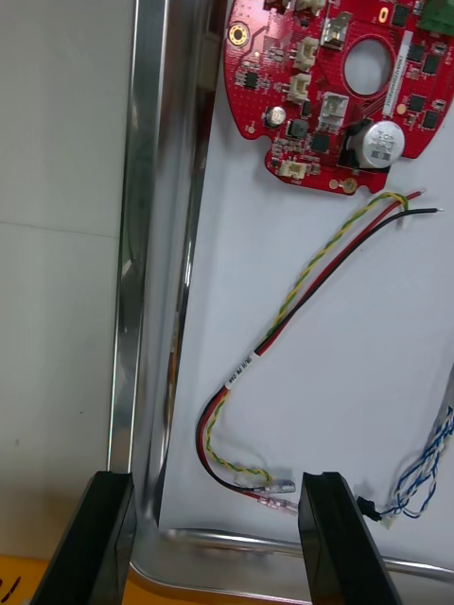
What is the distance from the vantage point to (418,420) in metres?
0.189

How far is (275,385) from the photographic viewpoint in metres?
0.186

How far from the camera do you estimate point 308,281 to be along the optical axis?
0.170 m

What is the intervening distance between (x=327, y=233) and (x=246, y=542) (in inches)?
6.96

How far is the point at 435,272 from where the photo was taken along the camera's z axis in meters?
0.167

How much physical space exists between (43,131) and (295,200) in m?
0.112

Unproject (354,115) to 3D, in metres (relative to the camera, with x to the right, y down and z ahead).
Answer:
(0.052, -0.072, 0.143)

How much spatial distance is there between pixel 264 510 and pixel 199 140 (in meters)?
0.196

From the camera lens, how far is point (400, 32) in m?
0.135

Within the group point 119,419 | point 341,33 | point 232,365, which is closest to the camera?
point 341,33

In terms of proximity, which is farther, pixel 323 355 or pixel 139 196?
pixel 323 355

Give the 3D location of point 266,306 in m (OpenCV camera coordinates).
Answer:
(0.022, 0.002, 0.175)

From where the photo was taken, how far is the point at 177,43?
12.7cm

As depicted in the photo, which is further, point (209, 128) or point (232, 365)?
point (232, 365)

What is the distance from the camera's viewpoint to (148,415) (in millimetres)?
179

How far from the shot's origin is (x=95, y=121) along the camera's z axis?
0.156 metres

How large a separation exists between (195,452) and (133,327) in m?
0.090
